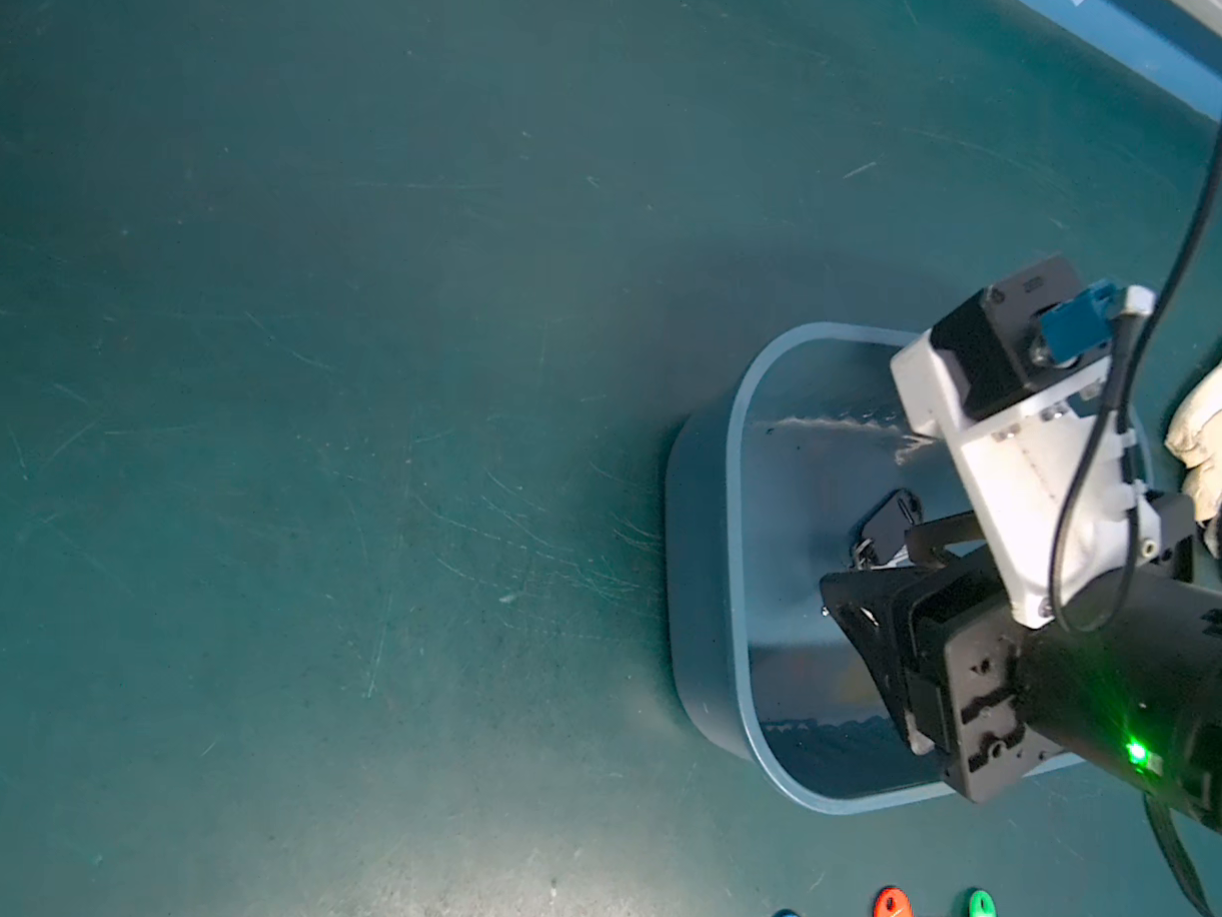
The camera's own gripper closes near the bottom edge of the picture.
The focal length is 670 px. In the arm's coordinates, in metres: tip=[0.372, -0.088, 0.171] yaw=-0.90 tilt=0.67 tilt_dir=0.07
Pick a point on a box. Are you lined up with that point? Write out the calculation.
Box: pixel (732, 486)
Going straight down, the gripper lands at: (409, 715)
Offset right in the image ≈ 0.091 m
Offset up in the image ≈ 0.073 m
Image right, in the arm's axes = (cos(yaw), sin(yaw)) = (cos(-0.90), sin(-0.90)) = (0.622, -0.783)
Image up, in the arm's axes = (-sin(yaw), cos(yaw)) = (0.783, 0.622)
Move = offset right × image right + offset up × image up = 0.091 × (0.622, -0.783) + 0.073 × (0.783, 0.622) = (0.114, -0.026) m
Goal = tip + move = (0.372, -0.088) + (0.114, -0.026) = (0.486, -0.114) m
Length of the move = √(0.114² + (-0.026)²) = 0.117 m
Lined up (within 0.02 m)? 0.117 ≥ 0.02, so no
